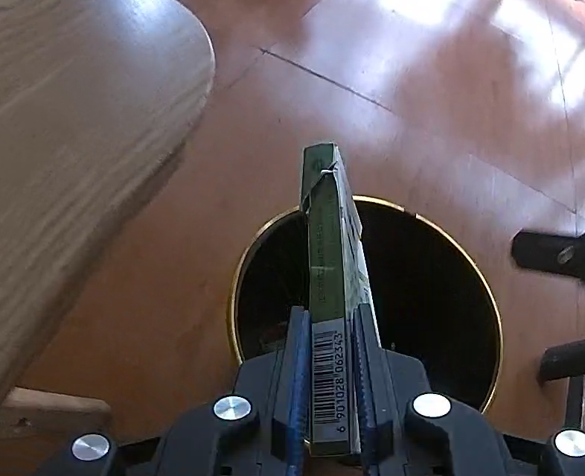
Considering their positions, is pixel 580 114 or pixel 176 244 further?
pixel 580 114

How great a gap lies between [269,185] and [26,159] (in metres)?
0.600

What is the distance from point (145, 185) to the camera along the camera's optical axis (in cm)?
15.6

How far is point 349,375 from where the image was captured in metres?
0.106

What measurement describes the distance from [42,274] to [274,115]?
745mm

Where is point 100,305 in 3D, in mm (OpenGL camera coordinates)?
(-254, -92, -563)

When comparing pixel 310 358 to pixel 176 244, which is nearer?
pixel 310 358

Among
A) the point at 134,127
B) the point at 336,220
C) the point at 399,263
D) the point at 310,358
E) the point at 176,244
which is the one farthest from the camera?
the point at 176,244

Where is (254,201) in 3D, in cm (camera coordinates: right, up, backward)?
(-5.9, 5.7, -71.2)

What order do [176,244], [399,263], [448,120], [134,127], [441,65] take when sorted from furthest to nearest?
[441,65]
[448,120]
[176,244]
[399,263]
[134,127]

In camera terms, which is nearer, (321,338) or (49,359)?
(321,338)

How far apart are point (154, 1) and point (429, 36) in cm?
115.8

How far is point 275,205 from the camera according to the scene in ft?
2.363

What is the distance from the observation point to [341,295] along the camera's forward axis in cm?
12.2

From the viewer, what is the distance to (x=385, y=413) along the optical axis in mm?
78

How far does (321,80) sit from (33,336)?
2.941 ft

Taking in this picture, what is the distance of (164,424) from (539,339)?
23.92 inches

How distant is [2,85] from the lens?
0.159m

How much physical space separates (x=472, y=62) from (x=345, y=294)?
1256 millimetres

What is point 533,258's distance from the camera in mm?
178

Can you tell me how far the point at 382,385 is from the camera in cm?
8.6

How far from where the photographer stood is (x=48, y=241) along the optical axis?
131 millimetres

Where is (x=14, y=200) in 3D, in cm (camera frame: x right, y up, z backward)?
(-9.5, 1.1, -13.5)
